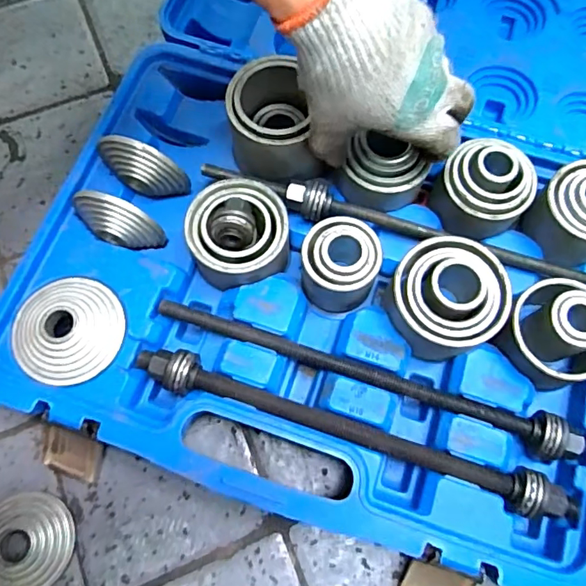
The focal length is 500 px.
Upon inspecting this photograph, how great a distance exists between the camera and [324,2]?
0.276m

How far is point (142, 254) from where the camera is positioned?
16.93 inches

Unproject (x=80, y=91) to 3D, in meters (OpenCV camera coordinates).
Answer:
(-0.225, -0.213, 0.531)

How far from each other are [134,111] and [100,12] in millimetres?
188

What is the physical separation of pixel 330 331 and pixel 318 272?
0.070 m

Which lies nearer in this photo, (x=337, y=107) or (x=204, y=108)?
(x=337, y=107)

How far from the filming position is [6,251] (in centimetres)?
47.7

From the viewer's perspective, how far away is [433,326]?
0.374 metres

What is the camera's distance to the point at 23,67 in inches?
21.28

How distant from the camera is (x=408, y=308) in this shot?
38.1 cm

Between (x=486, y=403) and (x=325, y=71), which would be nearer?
(x=325, y=71)

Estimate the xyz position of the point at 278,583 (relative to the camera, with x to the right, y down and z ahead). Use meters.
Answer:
(-0.011, 0.222, 0.384)

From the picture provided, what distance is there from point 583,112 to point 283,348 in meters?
0.374

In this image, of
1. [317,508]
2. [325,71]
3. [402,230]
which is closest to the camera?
[325,71]

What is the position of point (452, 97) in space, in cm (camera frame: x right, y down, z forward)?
(11.2, -13.8, 35.4)

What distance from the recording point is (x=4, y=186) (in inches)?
19.45

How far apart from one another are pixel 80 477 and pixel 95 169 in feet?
0.858

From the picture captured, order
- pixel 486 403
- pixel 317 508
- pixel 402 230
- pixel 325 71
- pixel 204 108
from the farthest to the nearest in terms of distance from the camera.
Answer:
pixel 204 108 > pixel 402 230 > pixel 486 403 > pixel 317 508 > pixel 325 71

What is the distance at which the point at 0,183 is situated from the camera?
0.494 meters

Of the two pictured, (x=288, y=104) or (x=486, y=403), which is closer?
(x=486, y=403)

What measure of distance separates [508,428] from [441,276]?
0.126 metres

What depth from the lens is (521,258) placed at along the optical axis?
1.378 feet

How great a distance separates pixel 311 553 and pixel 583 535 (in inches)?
7.67
